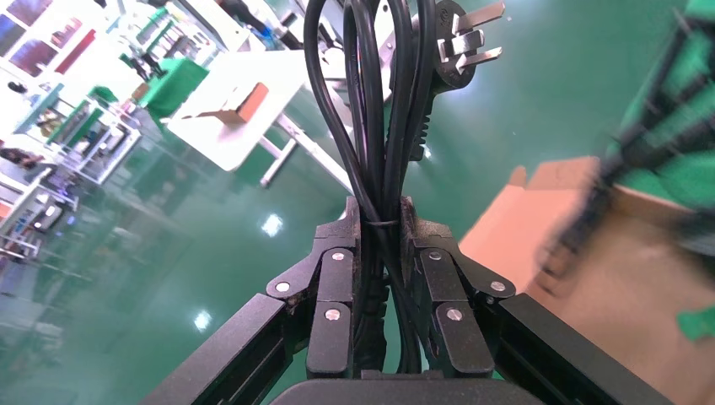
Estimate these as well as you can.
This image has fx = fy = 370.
What is the distance between the spot at pixel x=675, y=288 and the spot at pixel x=634, y=195, measured point to point, in cm? -> 12.3
Can you estimate how far the spot at pixel x=609, y=240 is from the spot at pixel x=588, y=328, in cm? -> 11.9
The spot at pixel x=588, y=328 is how far from the camera, in cm? -> 44.5
At what distance from the camera does the spot at pixel x=675, y=288 appear, in cm? -> 41.7
I'm trying to figure out if the spot at pixel x=609, y=240 or the spot at pixel x=679, y=342 is closer to the camera. Which? -> spot at pixel x=679, y=342
How far is the spot at pixel x=634, y=195 from me, looking through this camera, in cm? -> 47.5
What's the z-distance of the spot at pixel x=668, y=271 from the camera, in cm? -> 42.8
what is distance between the spot at pixel x=679, y=342 and the spot at pixel x=668, y=271
[cm] -> 8.1
